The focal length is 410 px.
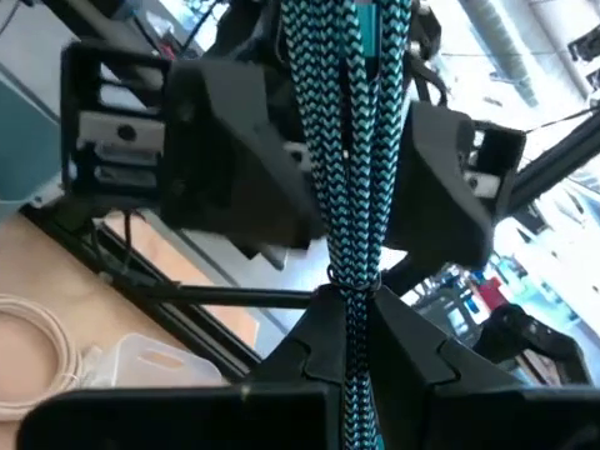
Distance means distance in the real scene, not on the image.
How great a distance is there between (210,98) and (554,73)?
177.14 inches

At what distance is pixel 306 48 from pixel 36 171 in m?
0.521

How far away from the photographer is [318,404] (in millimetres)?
35

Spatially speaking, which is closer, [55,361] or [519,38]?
[55,361]

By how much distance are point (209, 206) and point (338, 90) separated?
0.072 meters

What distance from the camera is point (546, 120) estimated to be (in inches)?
152.41

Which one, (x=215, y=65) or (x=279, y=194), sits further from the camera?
(x=215, y=65)

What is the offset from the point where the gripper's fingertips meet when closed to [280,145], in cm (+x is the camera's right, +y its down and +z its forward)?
(-1.9, -4.3, 0.6)

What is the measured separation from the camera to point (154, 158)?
0.517 feet

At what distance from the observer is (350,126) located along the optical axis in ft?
0.272

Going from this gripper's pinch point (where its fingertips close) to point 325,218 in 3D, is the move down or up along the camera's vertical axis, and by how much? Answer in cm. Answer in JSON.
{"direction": "up", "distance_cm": 2.2}

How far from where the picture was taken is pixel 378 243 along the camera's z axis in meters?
0.091

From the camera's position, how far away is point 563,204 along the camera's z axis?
13.681 ft

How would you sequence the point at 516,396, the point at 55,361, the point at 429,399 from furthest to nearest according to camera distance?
the point at 55,361
the point at 429,399
the point at 516,396

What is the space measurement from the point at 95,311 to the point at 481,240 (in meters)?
0.522

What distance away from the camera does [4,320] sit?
0.418 metres

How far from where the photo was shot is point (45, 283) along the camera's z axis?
1.592ft

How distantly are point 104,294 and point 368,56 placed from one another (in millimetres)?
552

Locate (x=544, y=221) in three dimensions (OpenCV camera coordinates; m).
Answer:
(2.646, -0.034, 4.262)

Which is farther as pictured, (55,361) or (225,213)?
(55,361)

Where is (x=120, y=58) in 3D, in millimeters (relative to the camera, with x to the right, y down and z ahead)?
(-61, -57, 140)

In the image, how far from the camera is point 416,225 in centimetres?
13.1

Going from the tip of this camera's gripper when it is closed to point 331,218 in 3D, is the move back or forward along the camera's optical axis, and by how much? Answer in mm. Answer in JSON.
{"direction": "back", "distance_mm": 20}

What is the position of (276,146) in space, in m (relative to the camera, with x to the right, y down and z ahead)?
(-0.006, -0.022, 0.114)

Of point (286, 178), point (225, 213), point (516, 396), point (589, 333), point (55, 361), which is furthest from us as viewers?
point (589, 333)

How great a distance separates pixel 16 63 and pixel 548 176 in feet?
8.661

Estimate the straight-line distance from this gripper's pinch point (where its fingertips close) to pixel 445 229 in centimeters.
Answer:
3.5
